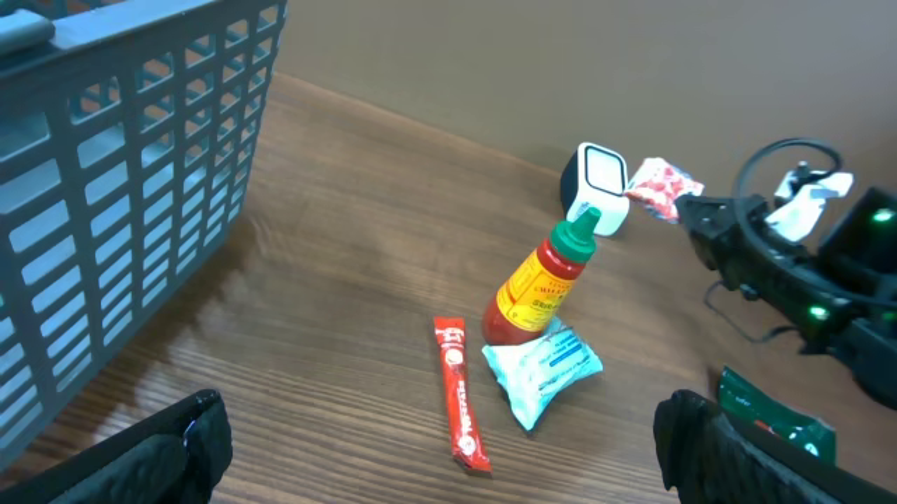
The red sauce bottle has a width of 4.9 cm.
